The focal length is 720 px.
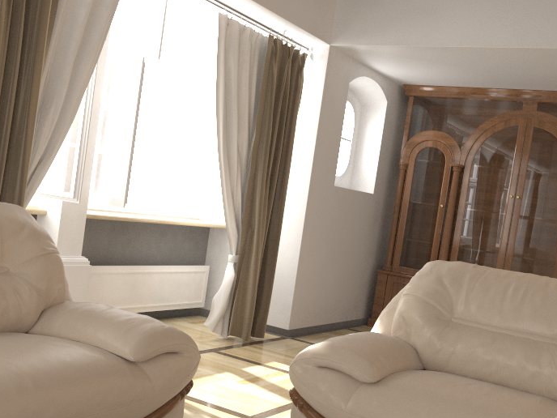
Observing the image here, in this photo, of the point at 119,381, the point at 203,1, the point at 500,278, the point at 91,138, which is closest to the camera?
the point at 119,381

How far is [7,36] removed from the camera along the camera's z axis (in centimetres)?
335

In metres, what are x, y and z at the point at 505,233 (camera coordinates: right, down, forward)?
(1.98, 0.22, 6.21)

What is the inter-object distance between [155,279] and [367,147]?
2.46 meters

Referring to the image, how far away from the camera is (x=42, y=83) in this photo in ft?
11.7

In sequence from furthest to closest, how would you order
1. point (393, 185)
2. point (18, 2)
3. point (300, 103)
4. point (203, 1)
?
point (393, 185) > point (300, 103) > point (203, 1) > point (18, 2)

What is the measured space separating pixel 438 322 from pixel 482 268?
0.35 m

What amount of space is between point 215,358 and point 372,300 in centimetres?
272

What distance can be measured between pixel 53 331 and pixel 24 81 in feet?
4.56

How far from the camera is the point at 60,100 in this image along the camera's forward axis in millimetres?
3669

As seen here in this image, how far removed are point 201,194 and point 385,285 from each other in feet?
6.46

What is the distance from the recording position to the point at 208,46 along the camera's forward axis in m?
5.96

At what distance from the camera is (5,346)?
224cm

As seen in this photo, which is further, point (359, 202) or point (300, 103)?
point (359, 202)

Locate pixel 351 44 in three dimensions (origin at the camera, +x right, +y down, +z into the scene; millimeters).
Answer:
(557, -1248, 5509)

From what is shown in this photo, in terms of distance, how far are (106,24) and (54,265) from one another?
164cm

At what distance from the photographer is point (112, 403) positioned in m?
2.25

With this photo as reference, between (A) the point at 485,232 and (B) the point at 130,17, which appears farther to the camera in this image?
(A) the point at 485,232

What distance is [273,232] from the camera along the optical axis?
5.43m

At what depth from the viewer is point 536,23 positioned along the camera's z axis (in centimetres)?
480

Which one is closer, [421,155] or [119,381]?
[119,381]

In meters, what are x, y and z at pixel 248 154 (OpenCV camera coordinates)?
(-0.21, -0.39, 5.20)

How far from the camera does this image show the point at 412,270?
6633 millimetres
